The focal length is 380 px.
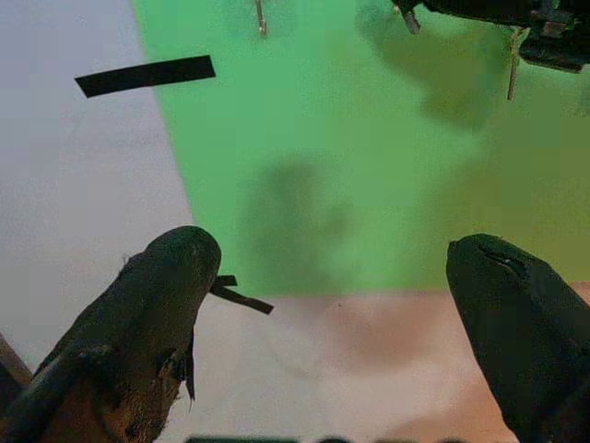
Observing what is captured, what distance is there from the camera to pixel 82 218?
1.233 ft

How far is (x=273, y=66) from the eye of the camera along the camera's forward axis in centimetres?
28.9

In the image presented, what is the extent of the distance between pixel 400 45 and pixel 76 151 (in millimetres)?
288

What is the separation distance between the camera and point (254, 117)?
31.3 cm

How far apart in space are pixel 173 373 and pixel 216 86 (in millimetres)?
264

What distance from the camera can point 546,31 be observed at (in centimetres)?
15.5

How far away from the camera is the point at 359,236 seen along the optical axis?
0.38 meters

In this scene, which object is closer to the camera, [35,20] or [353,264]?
[35,20]

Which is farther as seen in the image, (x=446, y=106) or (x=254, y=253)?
(x=254, y=253)

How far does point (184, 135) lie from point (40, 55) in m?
0.12

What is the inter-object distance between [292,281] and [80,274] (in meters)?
0.24

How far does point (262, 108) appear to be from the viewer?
0.31 m

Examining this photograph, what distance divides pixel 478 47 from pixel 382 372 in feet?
1.34

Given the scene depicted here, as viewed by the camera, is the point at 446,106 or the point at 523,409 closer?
the point at 523,409

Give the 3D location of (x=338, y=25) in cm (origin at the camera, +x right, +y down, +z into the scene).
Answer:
(2.9, -14.2, 27.2)

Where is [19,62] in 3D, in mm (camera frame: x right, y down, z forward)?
(-215, -123, 290)

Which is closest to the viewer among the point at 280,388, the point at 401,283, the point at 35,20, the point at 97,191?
the point at 35,20

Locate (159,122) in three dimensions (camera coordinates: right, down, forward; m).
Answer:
(-0.117, -0.084, 0.317)

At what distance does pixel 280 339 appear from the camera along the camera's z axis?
0.47m

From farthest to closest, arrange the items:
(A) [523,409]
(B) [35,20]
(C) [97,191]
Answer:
(C) [97,191], (B) [35,20], (A) [523,409]

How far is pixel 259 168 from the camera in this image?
0.34 m

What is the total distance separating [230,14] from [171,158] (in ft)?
0.43

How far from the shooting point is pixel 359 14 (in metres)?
0.27
